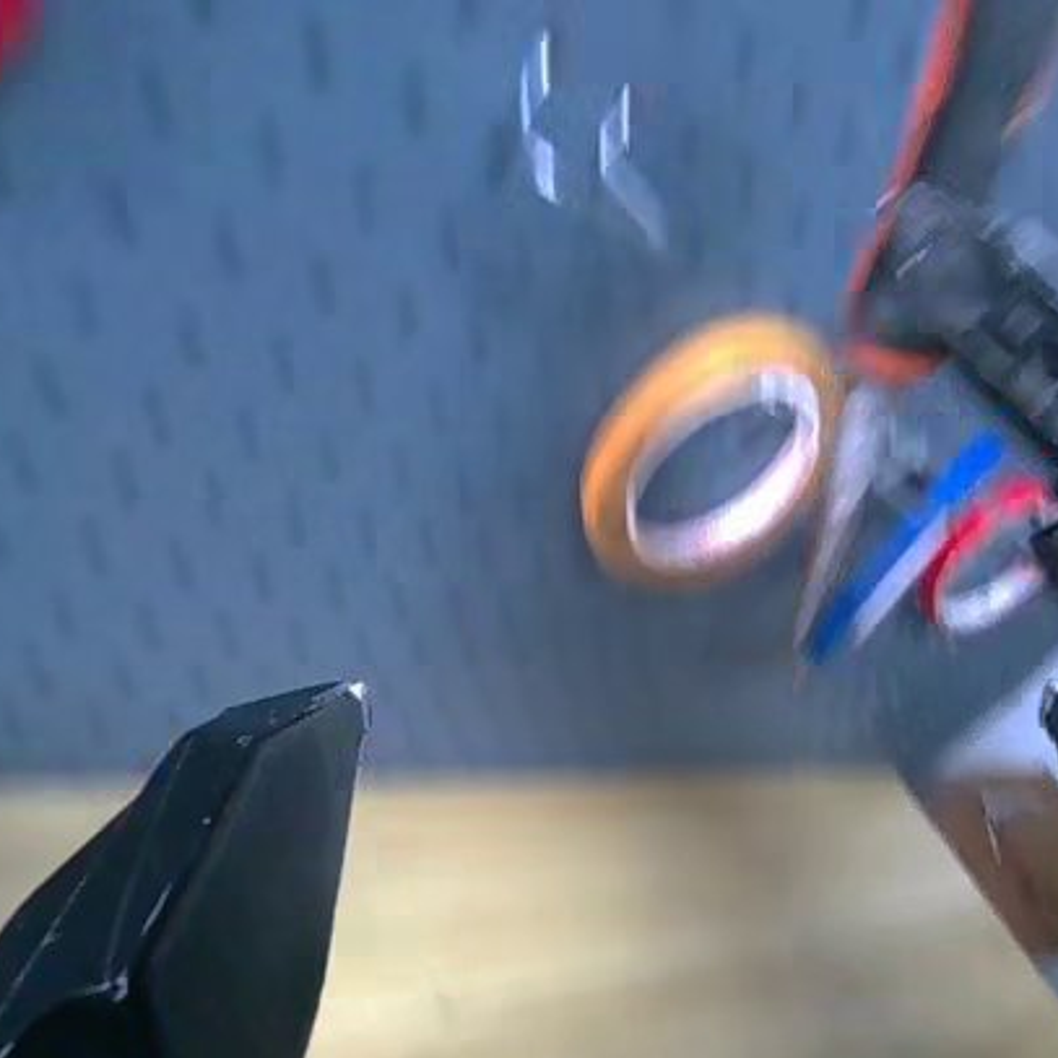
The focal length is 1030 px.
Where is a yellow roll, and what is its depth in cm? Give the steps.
Position in the image: (599, 510)
Edges: (604, 569), (820, 337)
Span in the image = sqrt((820 - 604)^2 + (569 - 337)^2) = 317 px
Physical span ≈ 11.6 cm
Distance from the camera = focal length * physical span / span in the image = 1030 * 11.6 / 317 = 37.7 cm
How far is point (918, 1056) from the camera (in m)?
0.457
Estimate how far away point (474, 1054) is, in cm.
34.2
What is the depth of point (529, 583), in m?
0.390
